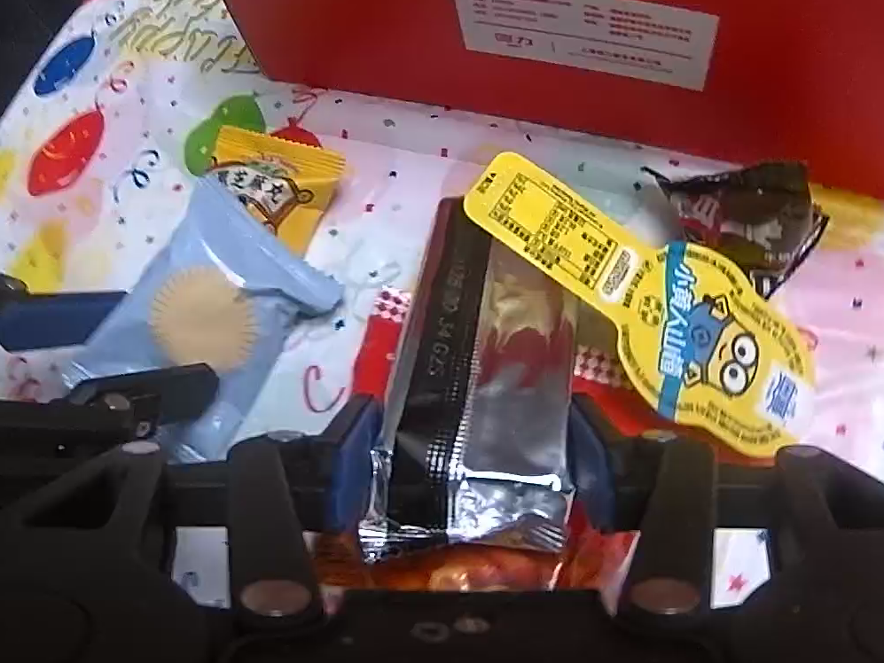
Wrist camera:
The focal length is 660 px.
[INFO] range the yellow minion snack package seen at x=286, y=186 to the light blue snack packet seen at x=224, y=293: 0.049 metres
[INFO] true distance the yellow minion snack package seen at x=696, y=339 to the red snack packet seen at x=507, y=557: 0.081 metres
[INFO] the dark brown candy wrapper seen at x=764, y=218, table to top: 0.048 metres
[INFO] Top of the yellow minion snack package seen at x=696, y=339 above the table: 0.048 metres
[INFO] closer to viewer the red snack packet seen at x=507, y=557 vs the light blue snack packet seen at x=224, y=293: the red snack packet
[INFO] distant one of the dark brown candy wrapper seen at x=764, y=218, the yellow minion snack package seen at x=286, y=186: the yellow minion snack package
